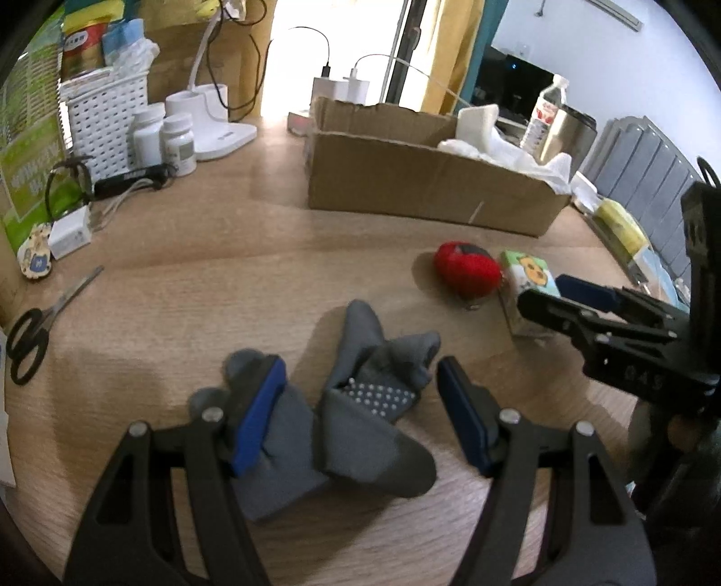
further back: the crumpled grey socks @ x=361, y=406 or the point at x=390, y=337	The point at x=390, y=337
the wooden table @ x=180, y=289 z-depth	14 centimetres
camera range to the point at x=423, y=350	11 centimetres
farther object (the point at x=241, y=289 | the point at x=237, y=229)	The point at x=237, y=229
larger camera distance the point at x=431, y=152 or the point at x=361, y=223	The point at x=361, y=223
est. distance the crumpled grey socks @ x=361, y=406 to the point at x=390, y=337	5 centimetres
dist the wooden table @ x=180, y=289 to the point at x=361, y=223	14 centimetres
